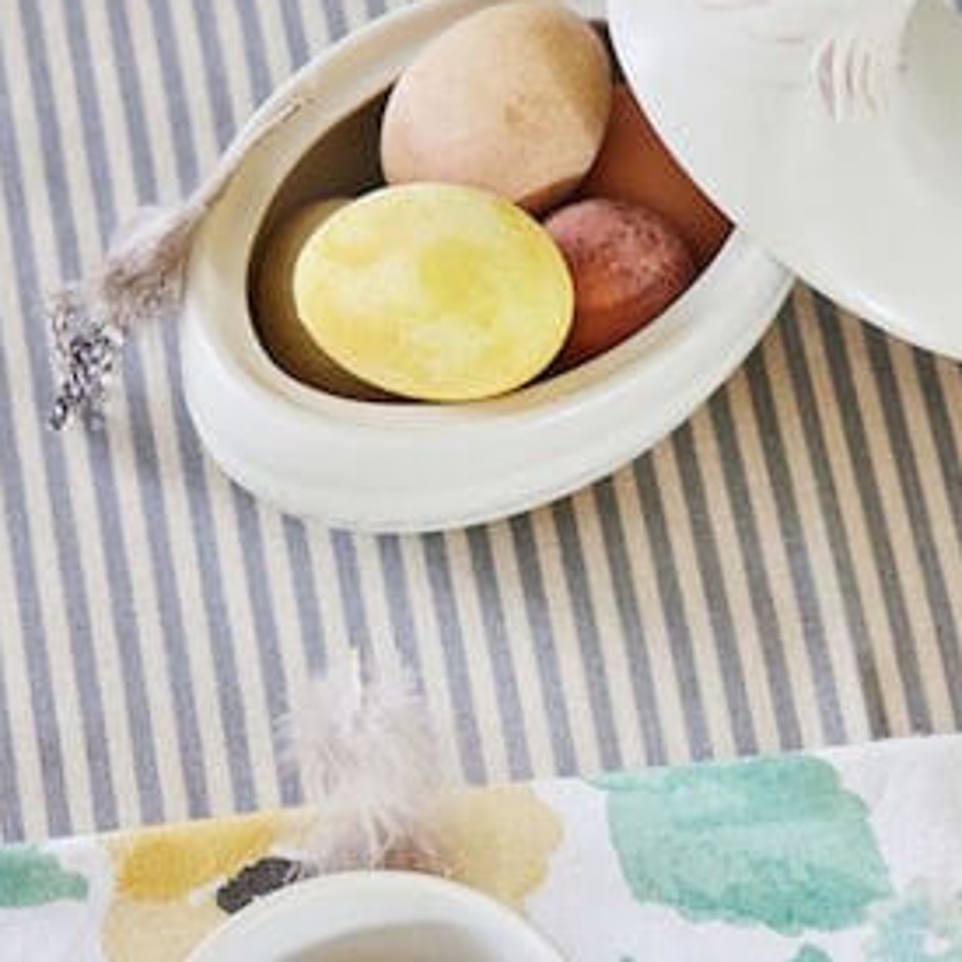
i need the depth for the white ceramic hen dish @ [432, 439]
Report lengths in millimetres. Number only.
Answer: 1283
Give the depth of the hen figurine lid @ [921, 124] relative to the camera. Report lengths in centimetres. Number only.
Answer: 128.7
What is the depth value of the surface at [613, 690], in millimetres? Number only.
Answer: 1320
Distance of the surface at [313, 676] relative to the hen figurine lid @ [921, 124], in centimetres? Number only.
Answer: 21.1
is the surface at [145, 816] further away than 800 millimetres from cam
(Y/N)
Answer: Y
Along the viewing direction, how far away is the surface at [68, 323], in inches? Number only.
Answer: 52.1
